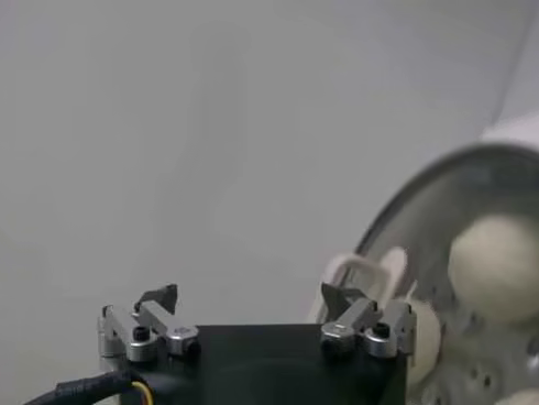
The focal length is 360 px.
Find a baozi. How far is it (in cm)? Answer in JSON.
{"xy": [503, 265], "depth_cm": 23.9}
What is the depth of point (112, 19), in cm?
56.3
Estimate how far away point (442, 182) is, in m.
0.30
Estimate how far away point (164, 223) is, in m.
0.57
